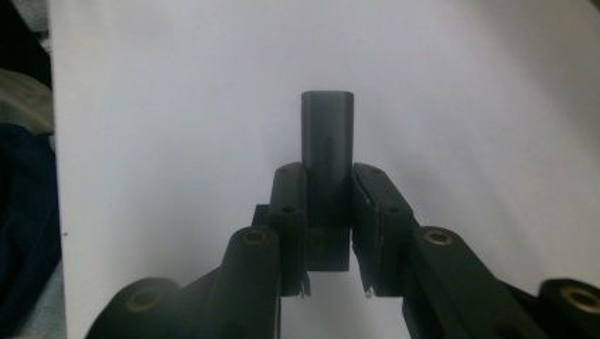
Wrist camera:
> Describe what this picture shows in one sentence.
A black two-fingered gripper has its jaws on either side of a dark grey block above a plain white surface, with some dark fabric visible at the left edge.
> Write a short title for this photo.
Gripper holding a dark block
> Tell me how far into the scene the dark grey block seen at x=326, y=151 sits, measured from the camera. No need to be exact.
~10 cm
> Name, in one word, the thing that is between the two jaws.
Block
